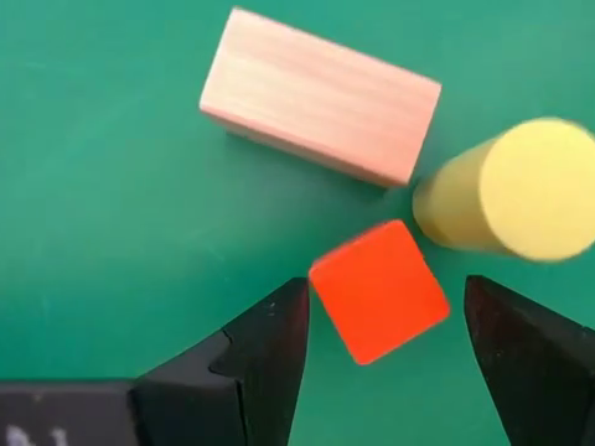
Measuring horizontal pixel position from the image's left edge, is the yellow cylinder at (520, 187) farther from that edge than the tan block at (317, 112)?

Yes

In a coordinate system for this image where y increases upward, would the yellow cylinder at (520, 187) get a lower y value than the tan block at (317, 112)?

Yes

If the robot pushed the yellow cylinder at (520, 187) sideways toward the tan block at (317, 112), would it push to the left or right, as seen by the camera?

Left

